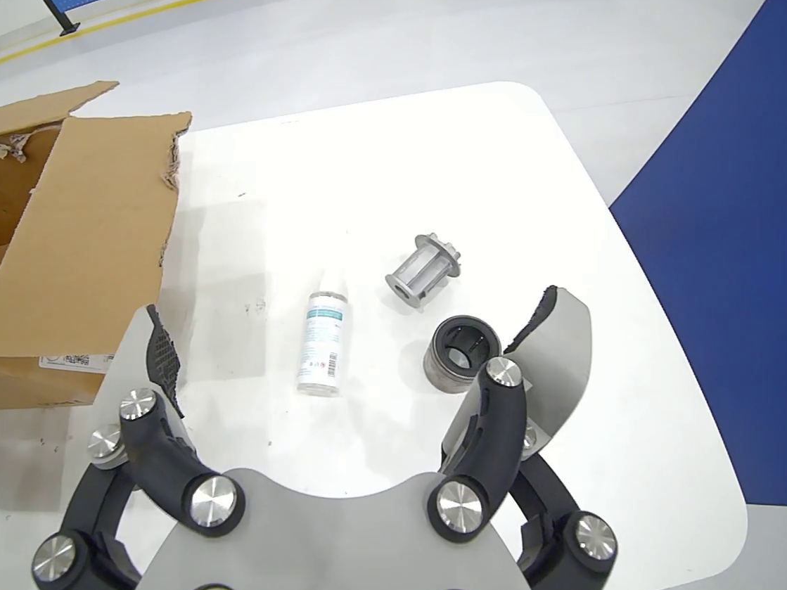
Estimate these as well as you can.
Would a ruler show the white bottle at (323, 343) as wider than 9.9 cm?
no

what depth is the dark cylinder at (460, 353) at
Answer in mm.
282 mm

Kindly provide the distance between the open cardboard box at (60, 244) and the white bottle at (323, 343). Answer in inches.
8.5 in

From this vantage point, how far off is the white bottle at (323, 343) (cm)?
30.8 cm

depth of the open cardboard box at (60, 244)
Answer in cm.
24.3 cm

